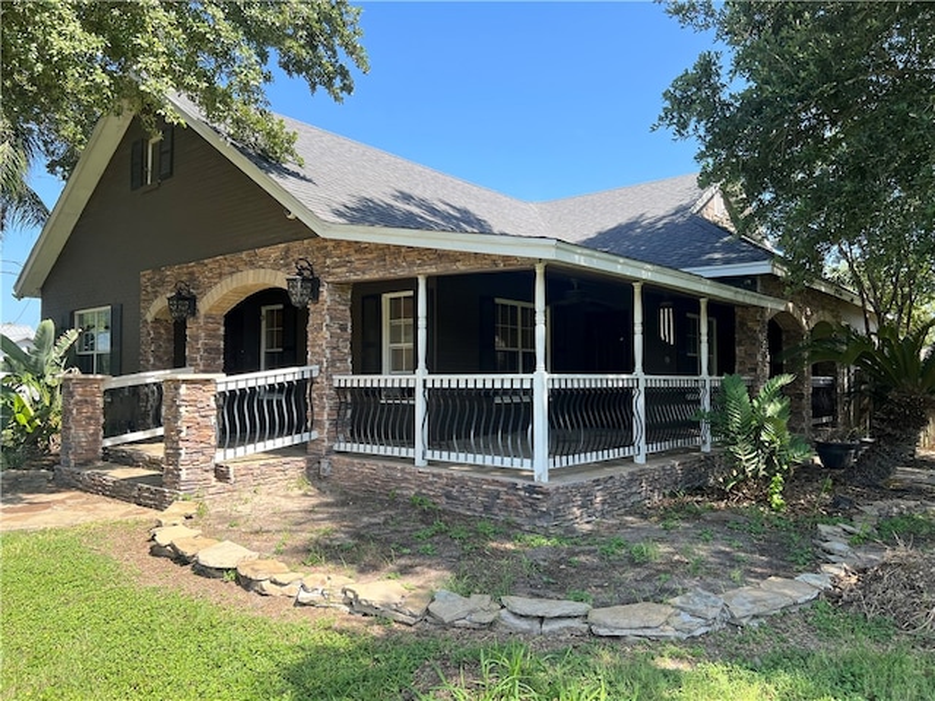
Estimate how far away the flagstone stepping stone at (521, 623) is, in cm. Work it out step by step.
Edges: (497, 617), (540, 630)
Physical size: about 29.9 cm
Size in pixels = sqrt((540 - 497)^2 + (630 - 617)^2) = 45 px
Focal length: about 630 px
Distance = focal length * physical size / size in pixels = 630 * 29.9 / 45 = 418.6 cm
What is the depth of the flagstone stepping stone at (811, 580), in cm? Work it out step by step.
Edges: (798, 574), (830, 588)
Physical size: about 27.6 cm
Size in pixels = sqrt((830 - 798)^2 + (588 - 574)^2) = 35 px
Distance = focal length * physical size / size in pixels = 630 * 27.6 / 35 = 496.8 cm
